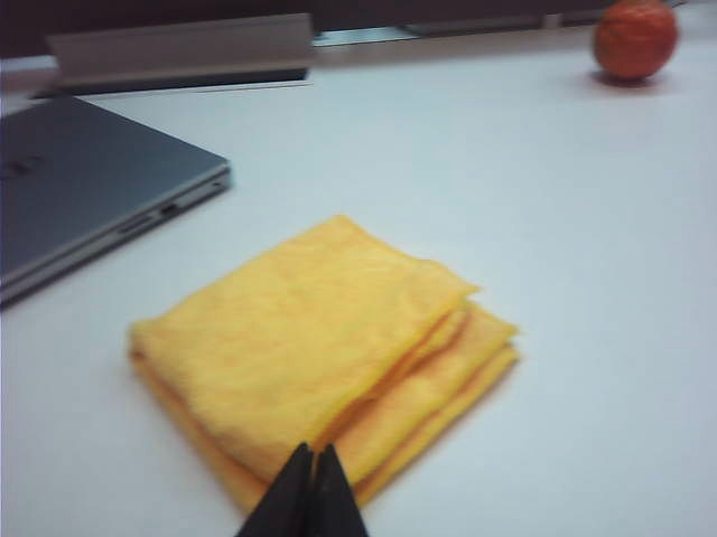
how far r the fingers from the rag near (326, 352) I estimate 5.8 in.
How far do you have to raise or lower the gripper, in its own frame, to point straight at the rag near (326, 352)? It's 3.2 in down in the gripper's frame.
